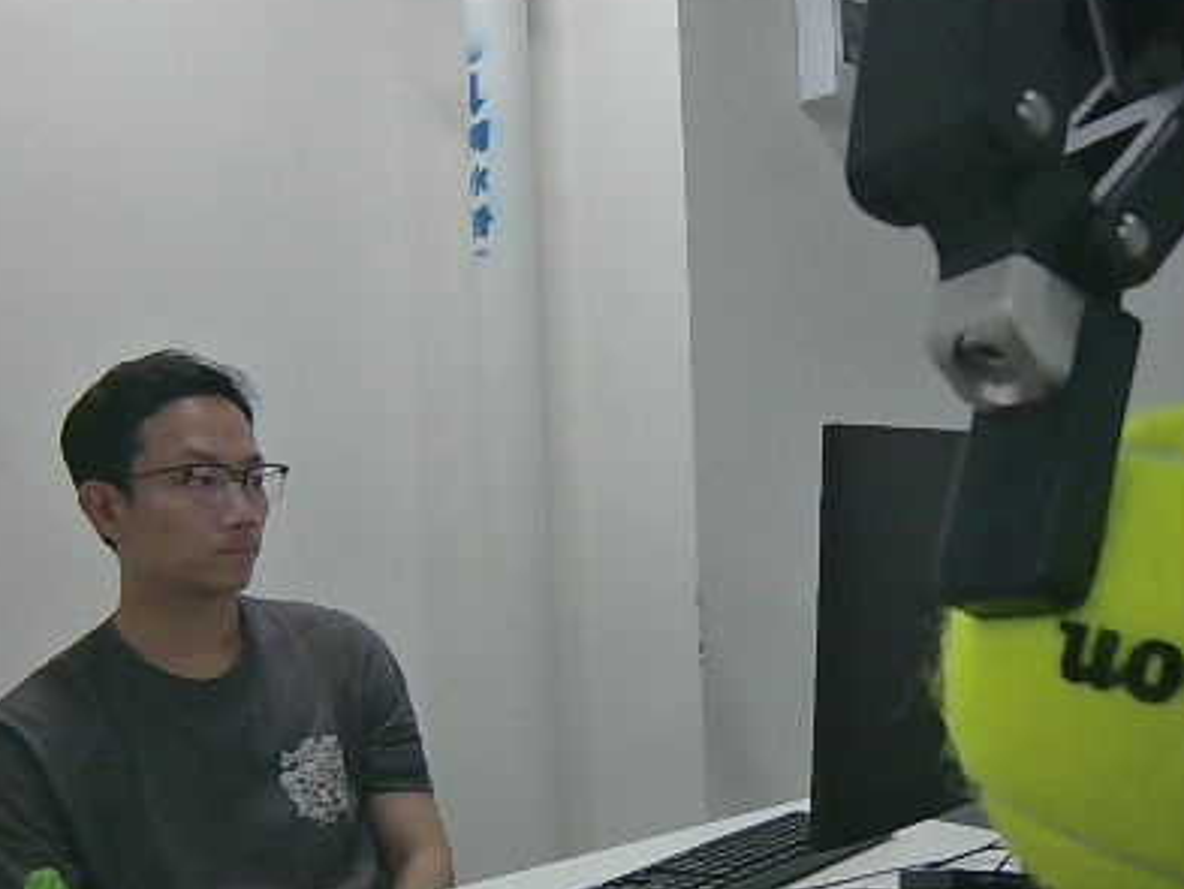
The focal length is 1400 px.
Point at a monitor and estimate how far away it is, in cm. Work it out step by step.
Position in the image: (887, 772)
Edge pixels: (891, 426), (891, 830)
Apparent size = 830 - 426 = 404 px
Actual size ~ 31.7 cm
Distance = focal length * actual size / apparent size = 1400 * 31.7 / 404 = 109.9 cm
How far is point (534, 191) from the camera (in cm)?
264.7
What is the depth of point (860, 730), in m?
1.056
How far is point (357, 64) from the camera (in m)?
2.748
